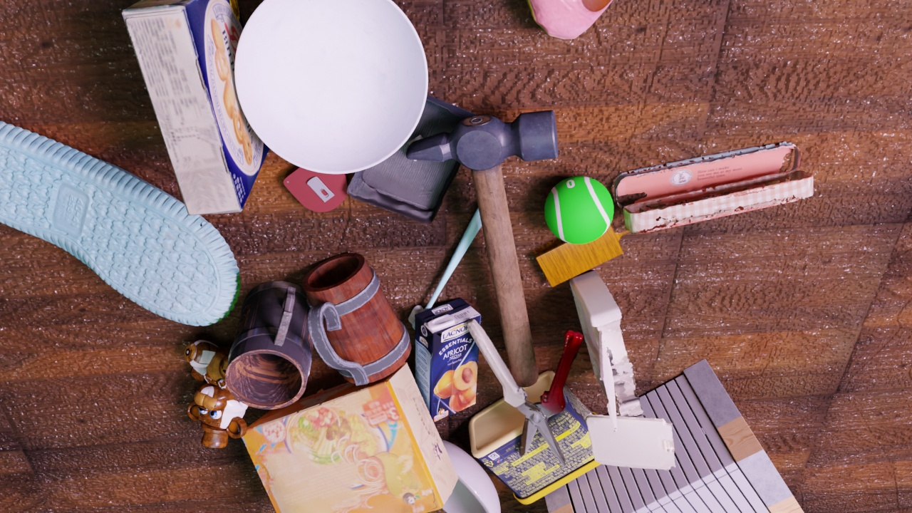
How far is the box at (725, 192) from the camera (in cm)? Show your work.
Opposite edges: (623, 215), (812, 176)
Real size ≈ 18.8 cm
Apparent size = √((812 - 623)² + (215 - 176)²) = 193 px
Focal length ≈ 650 px
Distance = focal length × real size / apparent size = 650 × 18.8 / 193 = 63.3 cm
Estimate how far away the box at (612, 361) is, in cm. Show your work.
Opposite edges: (594, 271), (639, 468)
Real size ≈ 20.5 cm
Apparent size = √((639 - 594)² + (468 - 271)²) = 202 px
Distance = focal length × real size / apparent size = 650 × 20.5 / 202 = 66.0 cm
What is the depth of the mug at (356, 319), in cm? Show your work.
Opposite edges: (318, 262), (383, 379)
Real size ≈ 13.1 cm
Apparent size = √((383 - 318)² + (379 - 262)²) = 134 px
Distance = focal length × real size / apparent size = 650 × 13.1 / 134 = 63.5 cm
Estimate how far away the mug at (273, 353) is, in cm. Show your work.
Opposite edges: (285, 281), (259, 408)
Real size ≈ 12.8 cm
Apparent size = √((285 - 259)² + (408 - 281)²) = 130 px
Distance = focal length × real size / apparent size = 650 × 12.8 / 130 = 64.0 cm
